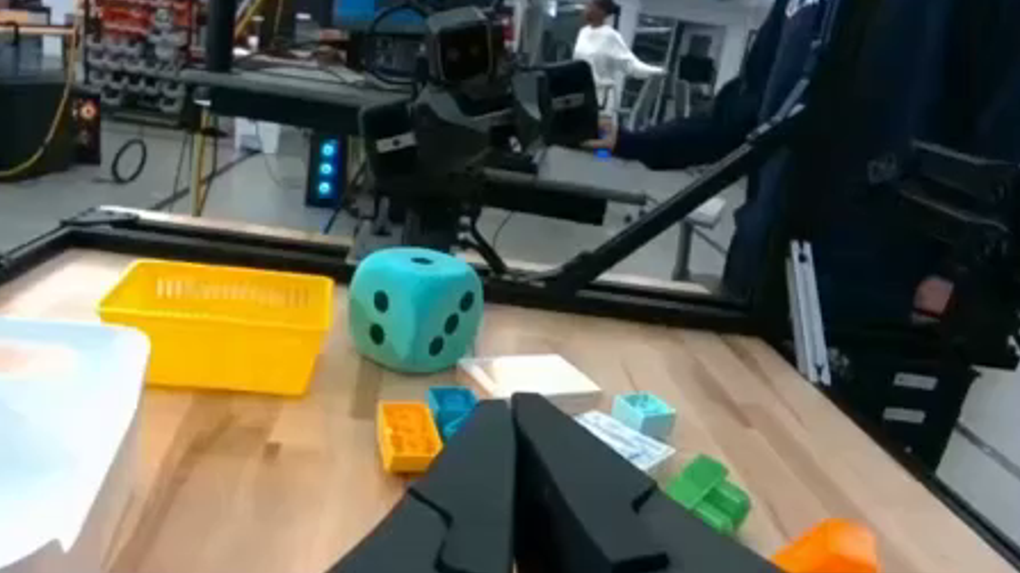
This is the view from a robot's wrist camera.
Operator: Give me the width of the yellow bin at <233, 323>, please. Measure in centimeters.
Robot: about 14.1cm
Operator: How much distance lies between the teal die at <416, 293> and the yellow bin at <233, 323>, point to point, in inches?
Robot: about 5.4in
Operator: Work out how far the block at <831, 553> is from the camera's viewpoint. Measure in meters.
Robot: about 0.316m
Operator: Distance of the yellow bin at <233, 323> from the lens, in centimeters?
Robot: about 48.1cm
